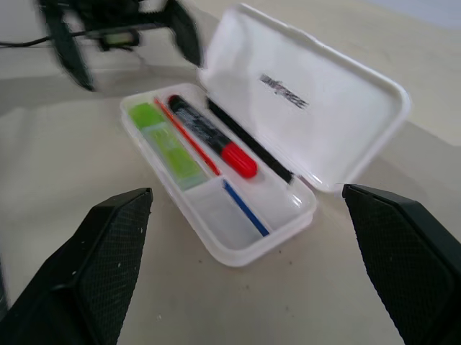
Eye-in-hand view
Range to the light green highlighter? Round it. Answer in a sentence. The range from the camera to the light green highlighter is 22cm.
The light green highlighter — how wide is it in reality? Round it. Answer in a sentence. Side to side, the width of the light green highlighter is about 2cm.
I'd like to know the distance between the red marker @ column 233, row 154 and the light green highlighter @ column 188, row 174. Round it. Answer in a sentence. The red marker @ column 233, row 154 and the light green highlighter @ column 188, row 174 sit about 4cm from each other.
distance camera the red marker @ column 233, row 154
Round it. Answer in a sentence. In camera coordinates, the red marker @ column 233, row 154 has a depth of 24cm.
